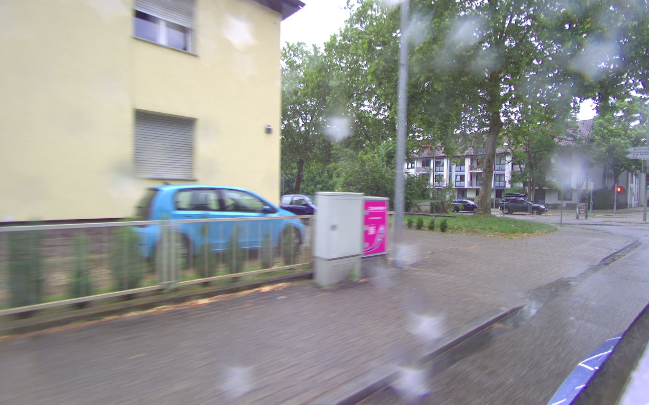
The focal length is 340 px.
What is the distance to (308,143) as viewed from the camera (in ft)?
123

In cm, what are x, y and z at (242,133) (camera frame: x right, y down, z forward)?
(-214, -175, 927)

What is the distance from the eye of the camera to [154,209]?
563 cm

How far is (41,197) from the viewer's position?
6.43 meters

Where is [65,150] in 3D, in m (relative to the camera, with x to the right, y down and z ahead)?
(-5.05, -0.92, 6.65)

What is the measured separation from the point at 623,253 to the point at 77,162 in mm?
13618

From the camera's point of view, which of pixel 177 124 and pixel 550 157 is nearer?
pixel 177 124

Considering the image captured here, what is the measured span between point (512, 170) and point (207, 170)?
49373 millimetres

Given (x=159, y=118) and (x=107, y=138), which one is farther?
(x=159, y=118)

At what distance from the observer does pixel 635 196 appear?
53.9 metres

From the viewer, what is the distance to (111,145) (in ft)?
23.5

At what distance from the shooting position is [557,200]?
5000 cm

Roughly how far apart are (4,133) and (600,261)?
1266cm

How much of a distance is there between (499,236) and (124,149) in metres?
11.4

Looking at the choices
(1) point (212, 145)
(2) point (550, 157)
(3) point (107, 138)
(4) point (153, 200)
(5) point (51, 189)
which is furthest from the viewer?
(2) point (550, 157)

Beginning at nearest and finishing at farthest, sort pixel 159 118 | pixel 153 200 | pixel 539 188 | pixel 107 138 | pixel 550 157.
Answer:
pixel 153 200
pixel 107 138
pixel 159 118
pixel 550 157
pixel 539 188

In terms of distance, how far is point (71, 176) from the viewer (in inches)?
265

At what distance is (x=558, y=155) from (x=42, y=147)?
51411 mm

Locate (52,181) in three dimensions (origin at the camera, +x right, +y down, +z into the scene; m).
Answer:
(-5.20, -0.32, 6.52)

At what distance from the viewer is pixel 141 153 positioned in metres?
7.83

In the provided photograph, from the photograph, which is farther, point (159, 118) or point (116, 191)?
point (159, 118)

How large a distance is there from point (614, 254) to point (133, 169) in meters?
11.9

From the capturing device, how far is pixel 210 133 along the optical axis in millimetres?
8606
